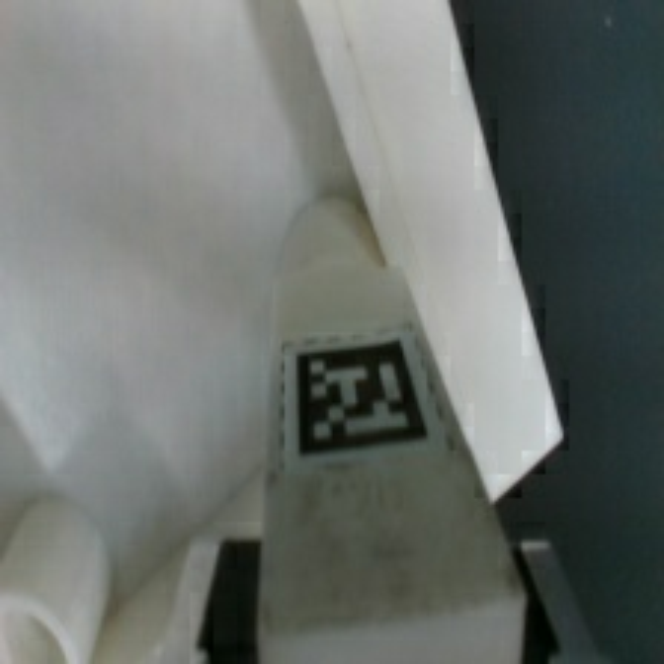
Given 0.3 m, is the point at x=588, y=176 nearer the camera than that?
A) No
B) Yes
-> B) Yes
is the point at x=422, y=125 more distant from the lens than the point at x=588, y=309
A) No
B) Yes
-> A) No
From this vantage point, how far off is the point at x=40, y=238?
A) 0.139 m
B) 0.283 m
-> A) 0.139 m
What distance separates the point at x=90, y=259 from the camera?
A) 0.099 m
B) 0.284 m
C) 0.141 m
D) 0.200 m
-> C) 0.141 m
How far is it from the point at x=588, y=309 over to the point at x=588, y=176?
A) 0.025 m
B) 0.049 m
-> A) 0.025 m
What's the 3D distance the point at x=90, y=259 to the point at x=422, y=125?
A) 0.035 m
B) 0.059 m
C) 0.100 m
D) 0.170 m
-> C) 0.100 m
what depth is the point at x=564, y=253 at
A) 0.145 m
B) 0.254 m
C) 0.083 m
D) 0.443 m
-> A) 0.145 m
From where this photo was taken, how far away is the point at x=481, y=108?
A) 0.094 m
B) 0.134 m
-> B) 0.134 m
